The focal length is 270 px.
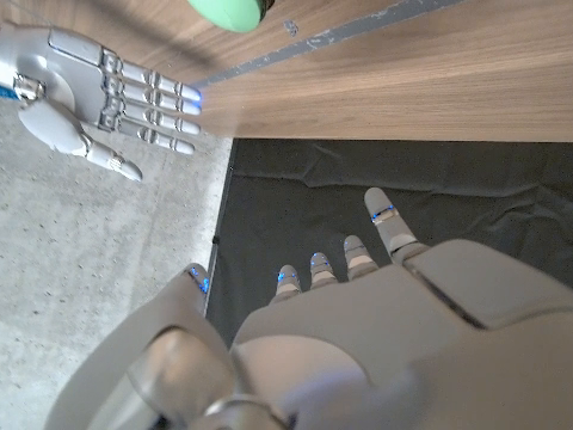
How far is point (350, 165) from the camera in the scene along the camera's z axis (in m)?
0.548

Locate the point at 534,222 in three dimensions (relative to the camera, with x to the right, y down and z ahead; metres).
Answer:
(0.305, 0.009, 0.336)

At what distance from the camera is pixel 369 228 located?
0.491 meters

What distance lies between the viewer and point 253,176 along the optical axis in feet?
2.552

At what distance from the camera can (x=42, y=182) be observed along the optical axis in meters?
0.600

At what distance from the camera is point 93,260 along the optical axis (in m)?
0.666

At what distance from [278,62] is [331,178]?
0.269 meters

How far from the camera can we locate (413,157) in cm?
45.9

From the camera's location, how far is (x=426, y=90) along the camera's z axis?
1.062 ft

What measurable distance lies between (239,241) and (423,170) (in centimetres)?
50.6

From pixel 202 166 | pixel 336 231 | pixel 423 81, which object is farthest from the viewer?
pixel 202 166

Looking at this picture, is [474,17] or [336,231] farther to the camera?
[336,231]

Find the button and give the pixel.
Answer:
[227,13]

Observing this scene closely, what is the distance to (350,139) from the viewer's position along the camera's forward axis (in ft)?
1.827

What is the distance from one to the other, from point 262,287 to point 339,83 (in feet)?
1.536

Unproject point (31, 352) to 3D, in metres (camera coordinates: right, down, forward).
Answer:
(-0.605, 0.301, 0.607)

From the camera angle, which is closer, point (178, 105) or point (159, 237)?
point (178, 105)

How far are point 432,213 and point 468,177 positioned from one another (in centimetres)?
6.6
